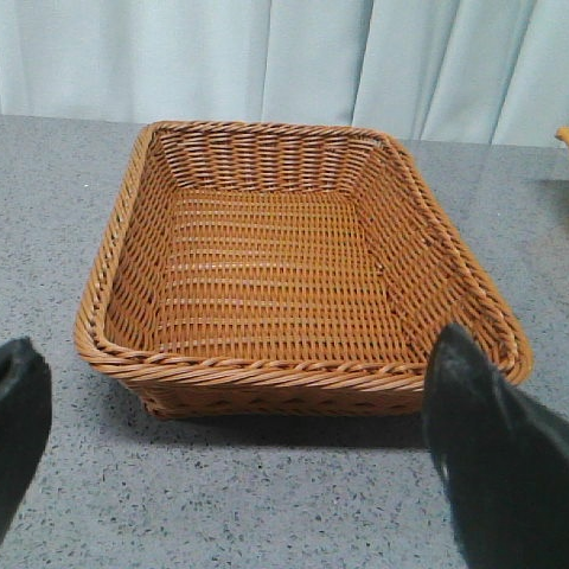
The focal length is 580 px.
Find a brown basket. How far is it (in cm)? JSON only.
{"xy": [283, 269], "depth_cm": 45.6}
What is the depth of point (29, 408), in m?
0.09
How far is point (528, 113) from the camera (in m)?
0.74
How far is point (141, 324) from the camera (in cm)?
36.6
